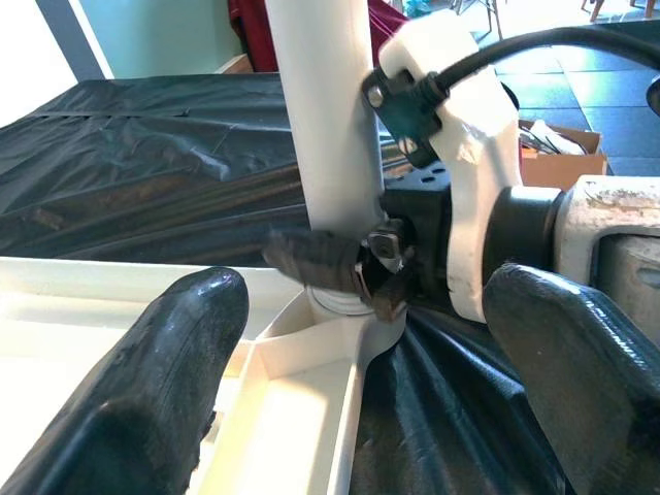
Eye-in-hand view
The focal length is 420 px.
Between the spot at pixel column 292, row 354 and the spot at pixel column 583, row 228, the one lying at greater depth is the spot at pixel column 292, row 354.
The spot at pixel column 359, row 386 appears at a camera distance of 19.9 centimetres.
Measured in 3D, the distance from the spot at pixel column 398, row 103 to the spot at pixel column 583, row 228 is 6.7 centimetres.
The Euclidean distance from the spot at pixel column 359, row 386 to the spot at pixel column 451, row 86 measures 14.0 centimetres.
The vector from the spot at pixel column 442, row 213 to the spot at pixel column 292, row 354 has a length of 10.5 centimetres.
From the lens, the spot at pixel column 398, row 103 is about 13.2 centimetres away.
